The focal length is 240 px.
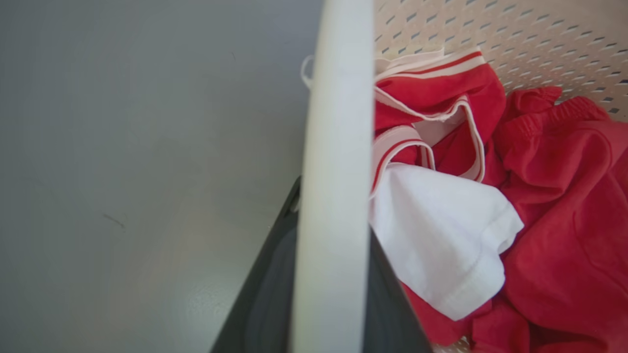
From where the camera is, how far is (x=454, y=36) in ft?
0.43

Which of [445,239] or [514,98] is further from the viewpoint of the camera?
[514,98]

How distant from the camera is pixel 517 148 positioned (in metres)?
0.16

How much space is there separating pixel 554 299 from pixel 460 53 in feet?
0.51

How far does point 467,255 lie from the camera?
0.391 feet

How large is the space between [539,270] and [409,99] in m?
0.13

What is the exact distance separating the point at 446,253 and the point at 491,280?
2.5 cm

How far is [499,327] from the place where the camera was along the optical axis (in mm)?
141

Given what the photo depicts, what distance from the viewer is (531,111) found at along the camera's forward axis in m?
0.17

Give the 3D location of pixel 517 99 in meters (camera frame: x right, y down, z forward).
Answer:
(0.153, -0.058, 0.173)

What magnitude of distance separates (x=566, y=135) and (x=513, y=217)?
70mm

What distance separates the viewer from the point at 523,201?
14.8 cm

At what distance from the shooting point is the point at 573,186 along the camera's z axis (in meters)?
0.14

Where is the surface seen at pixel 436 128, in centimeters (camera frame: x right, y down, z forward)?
(8.4, -3.3, 16.2)

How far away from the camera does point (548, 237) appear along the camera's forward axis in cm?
13.9

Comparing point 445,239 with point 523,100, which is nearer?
point 445,239

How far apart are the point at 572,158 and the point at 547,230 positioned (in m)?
0.05

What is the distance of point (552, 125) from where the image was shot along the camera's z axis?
15.7 centimetres

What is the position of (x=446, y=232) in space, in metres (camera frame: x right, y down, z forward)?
(0.067, 0.028, 0.122)

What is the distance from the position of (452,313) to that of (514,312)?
0.05m
